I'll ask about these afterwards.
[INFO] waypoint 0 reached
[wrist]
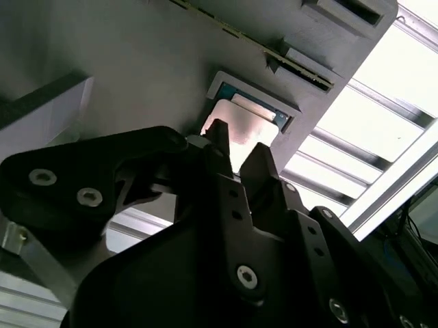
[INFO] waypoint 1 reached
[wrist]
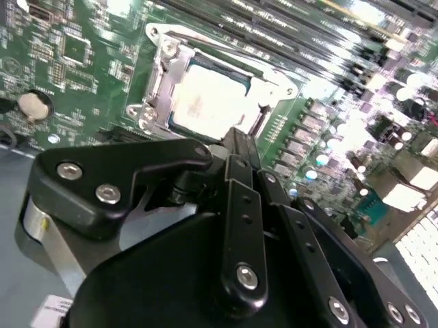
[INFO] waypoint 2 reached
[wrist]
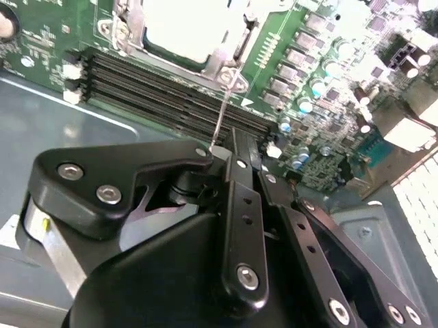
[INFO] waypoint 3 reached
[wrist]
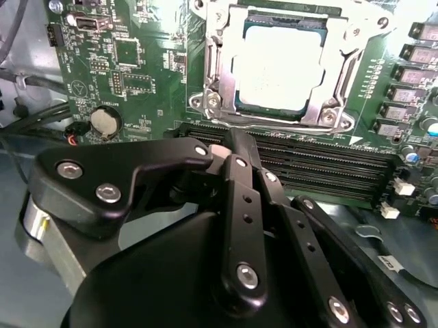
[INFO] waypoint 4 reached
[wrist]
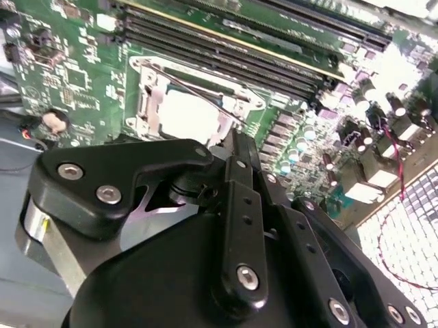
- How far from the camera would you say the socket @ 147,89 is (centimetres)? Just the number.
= 20.4
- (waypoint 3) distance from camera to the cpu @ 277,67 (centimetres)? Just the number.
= 14.7
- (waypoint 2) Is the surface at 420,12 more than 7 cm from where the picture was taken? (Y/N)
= Y
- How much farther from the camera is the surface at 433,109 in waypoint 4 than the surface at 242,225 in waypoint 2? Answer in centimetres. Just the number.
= 10.5
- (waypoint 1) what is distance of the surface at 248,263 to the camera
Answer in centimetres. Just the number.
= 6.6
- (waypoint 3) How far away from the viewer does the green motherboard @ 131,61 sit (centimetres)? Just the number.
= 17.0
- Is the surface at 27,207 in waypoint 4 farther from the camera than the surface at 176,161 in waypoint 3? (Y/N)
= N
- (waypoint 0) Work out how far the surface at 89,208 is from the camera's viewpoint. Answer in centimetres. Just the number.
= 6.7
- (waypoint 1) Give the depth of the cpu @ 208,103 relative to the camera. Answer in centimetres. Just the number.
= 17.9
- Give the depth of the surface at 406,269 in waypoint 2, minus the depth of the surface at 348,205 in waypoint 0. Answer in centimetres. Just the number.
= -7.8
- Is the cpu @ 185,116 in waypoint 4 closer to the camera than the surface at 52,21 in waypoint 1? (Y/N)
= N
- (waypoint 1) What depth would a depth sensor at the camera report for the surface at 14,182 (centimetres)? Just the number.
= 18.5
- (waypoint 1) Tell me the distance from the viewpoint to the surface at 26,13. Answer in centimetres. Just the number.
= 16.5
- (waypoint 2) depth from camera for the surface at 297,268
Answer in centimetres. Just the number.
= 7.5
